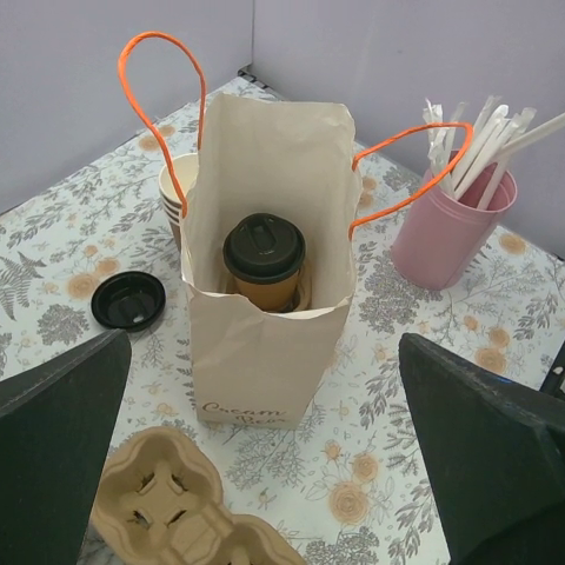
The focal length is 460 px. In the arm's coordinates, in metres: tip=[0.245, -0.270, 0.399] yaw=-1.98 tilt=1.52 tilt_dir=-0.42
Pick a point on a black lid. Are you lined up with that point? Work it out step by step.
Black lid: pixel (265, 250)
Going straight down, the gripper lands at: (232, 521)
Gap right in the image ≈ 0.021 m
Gap up in the image ≈ 0.246 m
Image right, in the arm's axes = (cos(yaw), sin(yaw)) = (cos(-1.98), sin(-1.98)) = (-0.398, -0.917)
Image up, in the arm's axes = (-sin(yaw), cos(yaw)) = (0.917, -0.398)
Move = gap right × image right + gap up × image up = 0.021 × (-0.398, -0.917) + 0.246 × (0.917, -0.398) = (0.217, -0.117) m
Goal = tip + move = (0.245, -0.270) + (0.217, -0.117) = (0.462, -0.387) m
Distance to move = √(0.217² + (-0.117)²) = 0.247 m
Lined up (within 0.02 m)? 0.247 ≥ 0.02, so no
